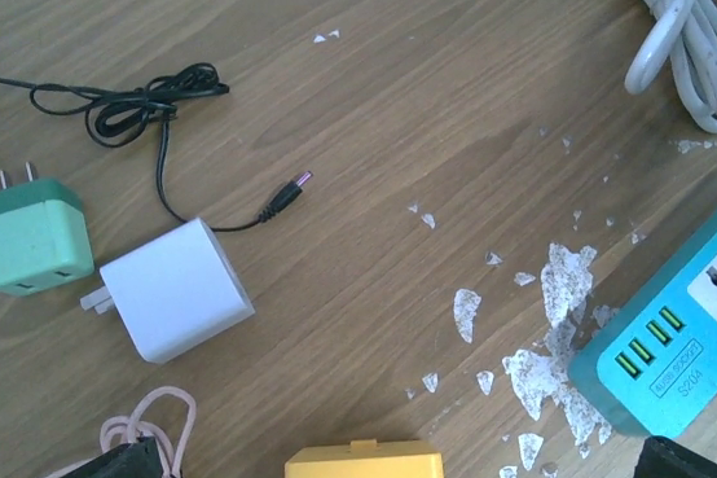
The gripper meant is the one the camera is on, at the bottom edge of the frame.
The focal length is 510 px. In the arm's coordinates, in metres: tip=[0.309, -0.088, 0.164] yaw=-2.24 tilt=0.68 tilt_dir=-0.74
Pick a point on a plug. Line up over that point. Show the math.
Plug: at (34, 245)
Going straight down, the gripper lands at: (376, 438)
Error right in the picture ~ -0.156 m
Error up in the picture ~ 0.087 m
Picture right, in the arm's axes = (cos(yaw), sin(yaw)) = (cos(-2.24), sin(-2.24)) = (-0.620, -0.784)
Picture up, in the arm's axes = (-sin(yaw), cos(yaw)) = (0.784, -0.620)
Move = error right * picture right + error up * picture up = -0.156 * (-0.620, -0.784) + 0.087 * (0.784, -0.620) = (0.165, 0.068) m
Goal = tip + move = (0.309, -0.088) + (0.165, 0.068) = (0.474, -0.020) m
Distance to move = sqrt(0.165**2 + 0.068**2) = 0.178 m
Lined up before moving (within 0.02 m)? 0.178 >= 0.02, so no
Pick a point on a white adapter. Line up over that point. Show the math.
White adapter: at (175, 290)
Going straight down, the gripper lands at: (376, 438)
Error right in the picture ~ -0.090 m
Error up in the picture ~ 0.065 m
Picture right, in the arm's axes = (cos(yaw), sin(yaw)) = (cos(-2.24), sin(-2.24)) = (-0.620, -0.784)
Picture up, in the arm's axes = (-sin(yaw), cos(yaw)) = (0.784, -0.620)
Move = error right * picture right + error up * picture up = -0.090 * (-0.620, -0.784) + 0.065 * (0.784, -0.620) = (0.107, 0.030) m
Goal = tip + move = (0.309, -0.088) + (0.107, 0.030) = (0.416, -0.058) m
Distance to move = sqrt(0.107**2 + 0.030**2) = 0.111 m
Lined up before moving (within 0.02 m)? 0.111 >= 0.02, so no
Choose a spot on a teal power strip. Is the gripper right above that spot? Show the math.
Teal power strip: at (681, 337)
Going straight down, the gripper lands at: (376, 438)
Error right in the picture ~ 0.140 m
Error up in the picture ~ 0.043 m
Picture right, in the arm's axes = (cos(yaw), sin(yaw)) = (cos(-2.24), sin(-2.24)) = (-0.620, -0.784)
Picture up, in the arm's axes = (-sin(yaw), cos(yaw)) = (0.784, -0.620)
Move = error right * picture right + error up * picture up = 0.140 * (-0.620, -0.784) + 0.043 * (0.784, -0.620) = (-0.053, -0.136) m
Goal = tip + move = (0.309, -0.088) + (-0.053, -0.136) = (0.256, -0.224) m
Distance to move = sqrt((-0.053)**2 + (-0.136)**2) = 0.146 m
Lined up (within 0.02 m)? 0.146 >= 0.02, so no
